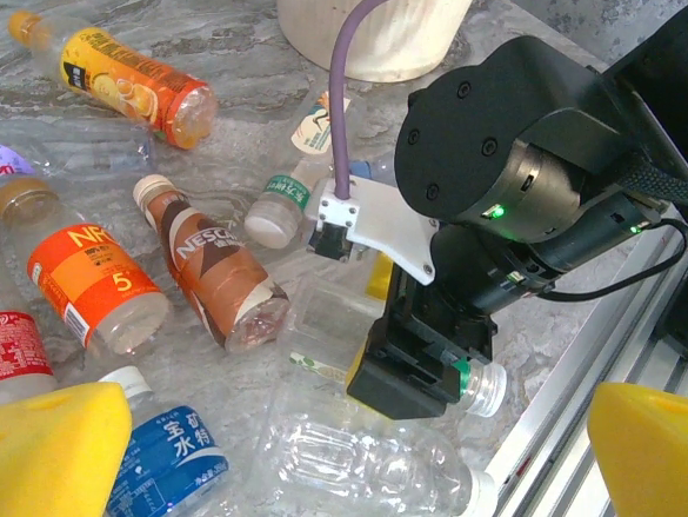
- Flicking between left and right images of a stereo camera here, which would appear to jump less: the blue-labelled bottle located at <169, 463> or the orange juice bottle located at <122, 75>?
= the orange juice bottle
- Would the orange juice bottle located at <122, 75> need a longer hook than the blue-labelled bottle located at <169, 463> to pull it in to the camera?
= yes
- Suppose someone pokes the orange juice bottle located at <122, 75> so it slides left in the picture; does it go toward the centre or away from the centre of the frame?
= away from the centre
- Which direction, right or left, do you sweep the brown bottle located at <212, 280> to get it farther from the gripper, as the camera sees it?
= left
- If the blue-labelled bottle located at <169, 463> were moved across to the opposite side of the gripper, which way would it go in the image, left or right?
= right
